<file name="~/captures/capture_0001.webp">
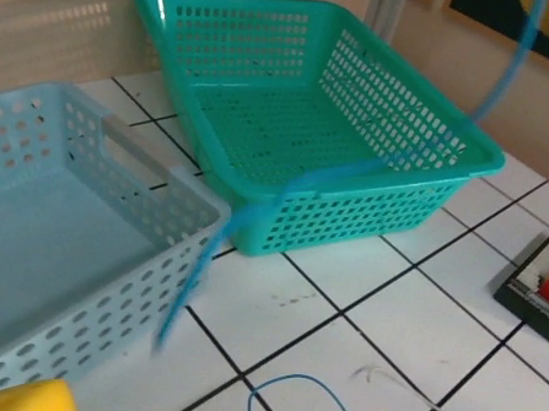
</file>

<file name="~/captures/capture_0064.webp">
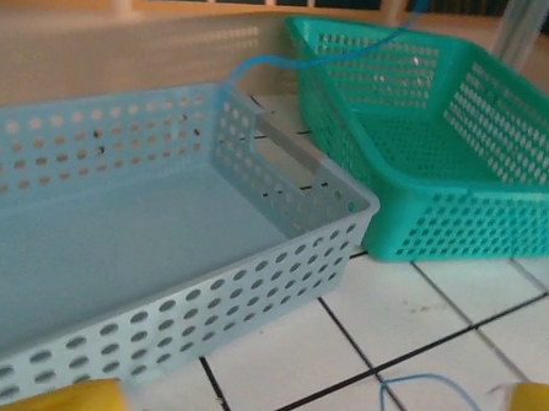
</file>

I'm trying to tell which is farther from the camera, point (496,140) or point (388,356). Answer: point (496,140)
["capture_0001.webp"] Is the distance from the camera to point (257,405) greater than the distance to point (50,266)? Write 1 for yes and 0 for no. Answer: 0
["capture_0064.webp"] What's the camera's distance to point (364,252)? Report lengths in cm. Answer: 41.2
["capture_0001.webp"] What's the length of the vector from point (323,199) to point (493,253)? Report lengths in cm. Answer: 24.5
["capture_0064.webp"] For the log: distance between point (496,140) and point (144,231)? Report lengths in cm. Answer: 40.0
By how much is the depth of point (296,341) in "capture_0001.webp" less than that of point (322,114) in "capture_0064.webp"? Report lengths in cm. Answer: 12.5
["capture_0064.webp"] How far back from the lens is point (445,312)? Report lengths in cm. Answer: 36.8
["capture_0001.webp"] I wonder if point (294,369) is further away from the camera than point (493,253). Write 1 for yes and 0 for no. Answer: 0
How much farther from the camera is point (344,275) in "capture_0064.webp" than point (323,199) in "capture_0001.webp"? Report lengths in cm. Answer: 5.4
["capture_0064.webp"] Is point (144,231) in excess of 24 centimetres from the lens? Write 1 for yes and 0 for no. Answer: 1
